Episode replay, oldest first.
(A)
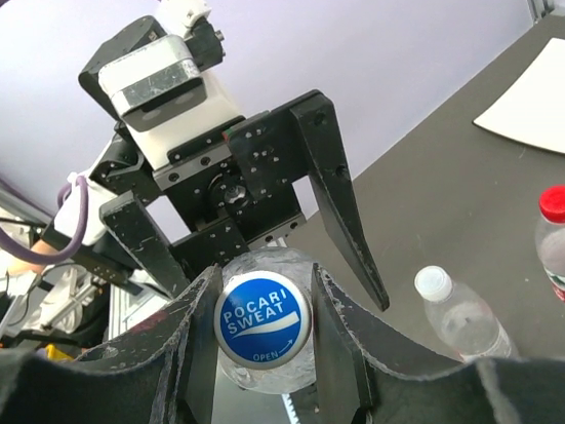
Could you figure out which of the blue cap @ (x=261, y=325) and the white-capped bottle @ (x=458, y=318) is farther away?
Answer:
The white-capped bottle
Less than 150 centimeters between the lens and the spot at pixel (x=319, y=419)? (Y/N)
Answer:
Y
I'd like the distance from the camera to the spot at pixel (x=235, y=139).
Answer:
22.0 centimeters
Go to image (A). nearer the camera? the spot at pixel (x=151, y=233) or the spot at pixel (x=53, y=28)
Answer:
The spot at pixel (x=151, y=233)
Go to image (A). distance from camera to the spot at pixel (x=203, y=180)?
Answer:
24.1 centimeters
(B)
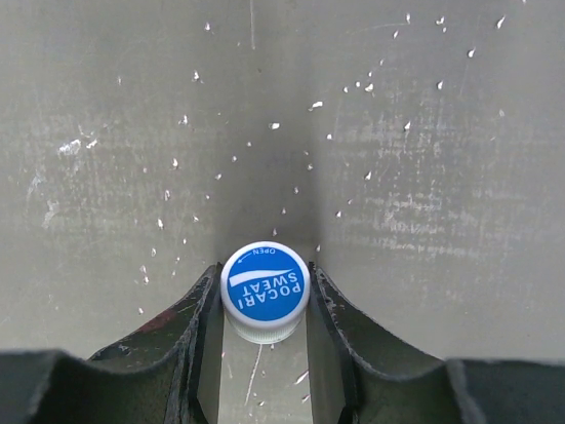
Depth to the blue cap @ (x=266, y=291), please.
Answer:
11.9 centimeters
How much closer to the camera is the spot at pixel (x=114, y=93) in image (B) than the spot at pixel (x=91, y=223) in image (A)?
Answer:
31.0 centimeters
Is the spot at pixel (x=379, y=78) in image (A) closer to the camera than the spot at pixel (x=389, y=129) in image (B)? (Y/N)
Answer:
N
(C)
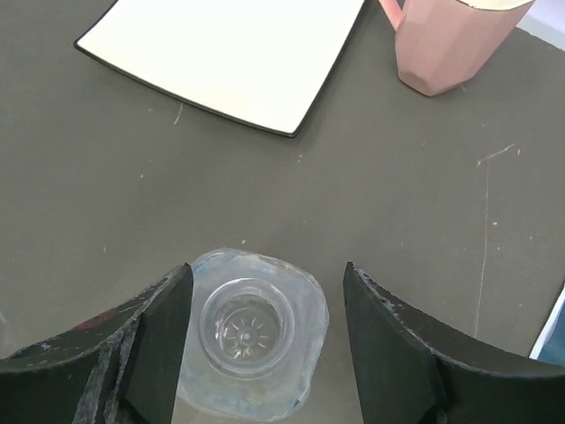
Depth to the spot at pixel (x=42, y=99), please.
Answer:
36.3 centimeters
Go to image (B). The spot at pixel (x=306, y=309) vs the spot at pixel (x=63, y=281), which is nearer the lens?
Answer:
The spot at pixel (x=306, y=309)
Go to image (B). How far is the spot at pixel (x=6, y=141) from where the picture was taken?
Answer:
14.4 centimeters
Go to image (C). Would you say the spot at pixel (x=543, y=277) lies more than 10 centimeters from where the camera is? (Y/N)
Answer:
Y
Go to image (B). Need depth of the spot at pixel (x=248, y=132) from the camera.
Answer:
13.8 centimeters
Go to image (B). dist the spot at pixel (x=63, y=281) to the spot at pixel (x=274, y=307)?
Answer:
9.4 centimeters
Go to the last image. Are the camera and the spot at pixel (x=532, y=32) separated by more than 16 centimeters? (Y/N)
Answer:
Y
